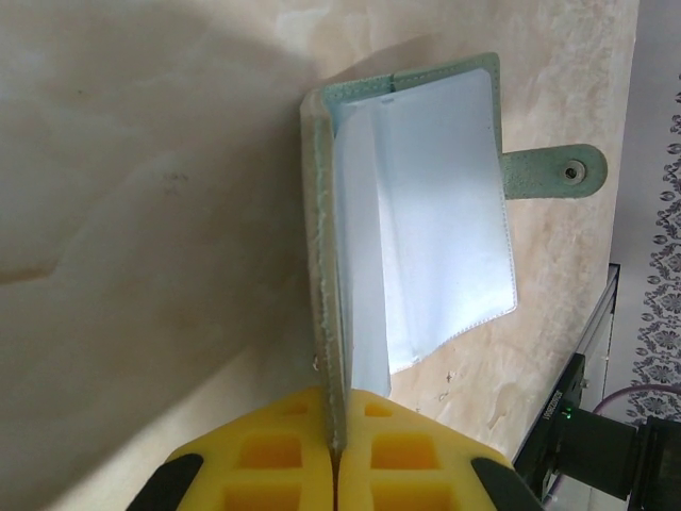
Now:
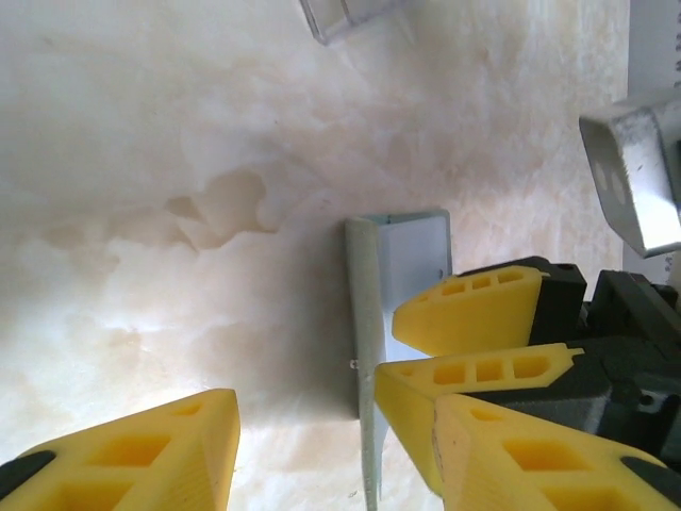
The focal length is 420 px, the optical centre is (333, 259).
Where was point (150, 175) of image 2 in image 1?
out of view
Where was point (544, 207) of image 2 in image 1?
[548, 122]
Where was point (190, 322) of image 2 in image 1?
out of view
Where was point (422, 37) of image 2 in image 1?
out of view
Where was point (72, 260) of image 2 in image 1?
out of view
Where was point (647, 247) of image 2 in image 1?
moved
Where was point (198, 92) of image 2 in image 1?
out of view
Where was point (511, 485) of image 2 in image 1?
on the gripper
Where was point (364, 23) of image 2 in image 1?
out of view
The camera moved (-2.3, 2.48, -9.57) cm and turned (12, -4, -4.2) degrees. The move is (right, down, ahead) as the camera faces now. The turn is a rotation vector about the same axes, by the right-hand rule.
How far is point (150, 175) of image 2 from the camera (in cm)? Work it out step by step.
Match in image 1: out of view, so can't triangulate
Depth ≈ 13.6 cm
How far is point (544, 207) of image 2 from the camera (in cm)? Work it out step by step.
Match in image 1: (548, 122)
Lens distortion: small
Corrected for the turn = (548, 122) rotated by (-12, 4, 4.2) degrees = (583, 228)
Disparity in x = 583 − 544 = 39 px
Pixels from centre = 583 − 333 = 250 px
Depth = (focal length × move right − pixels from centre × move ahead) / disparity = (420 × (-2.3) − 250 × (-9.57)) / 39 = (-966 − (-2392.5)) / 39 = 1426.5 / 39 = 36.6 cm
